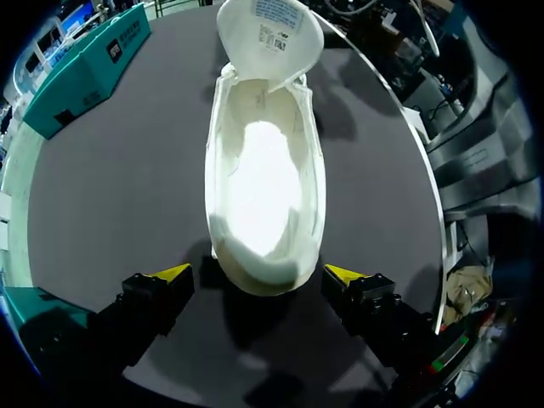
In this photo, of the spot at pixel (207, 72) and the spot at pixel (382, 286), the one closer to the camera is the spot at pixel (382, 286).
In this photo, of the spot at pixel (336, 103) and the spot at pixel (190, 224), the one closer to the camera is the spot at pixel (190, 224).
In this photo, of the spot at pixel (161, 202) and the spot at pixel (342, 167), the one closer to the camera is the spot at pixel (161, 202).
